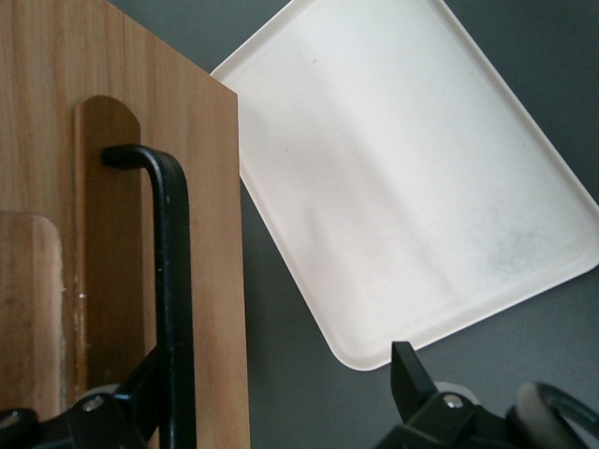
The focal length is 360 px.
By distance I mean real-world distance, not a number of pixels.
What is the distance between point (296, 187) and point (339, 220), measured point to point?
6.2 centimeters.
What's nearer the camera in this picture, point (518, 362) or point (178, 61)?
Point (178, 61).
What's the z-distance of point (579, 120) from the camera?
30.3 centimeters.
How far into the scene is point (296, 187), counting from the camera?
40.0 centimeters.
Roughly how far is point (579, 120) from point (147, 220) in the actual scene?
34.7 centimeters.
